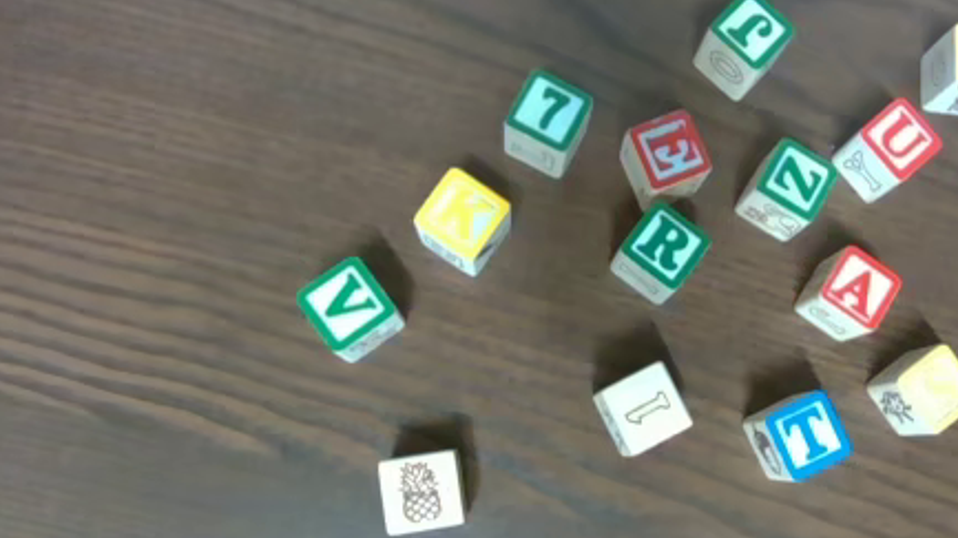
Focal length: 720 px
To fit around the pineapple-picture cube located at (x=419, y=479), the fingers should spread 3.0 centimeters.
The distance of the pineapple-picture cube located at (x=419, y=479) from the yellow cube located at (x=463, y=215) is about 10.9 centimeters.
